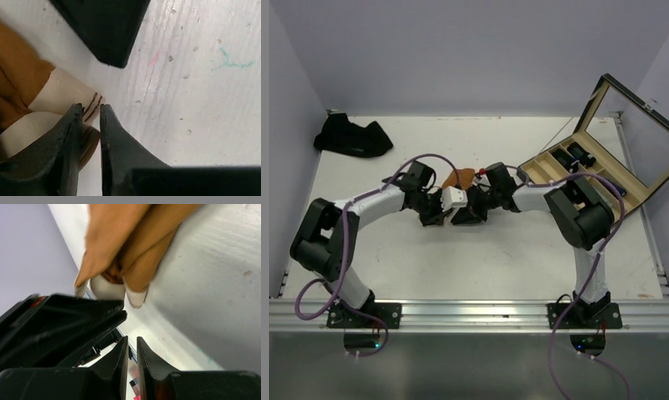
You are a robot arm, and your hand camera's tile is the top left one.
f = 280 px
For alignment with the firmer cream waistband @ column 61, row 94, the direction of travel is left.
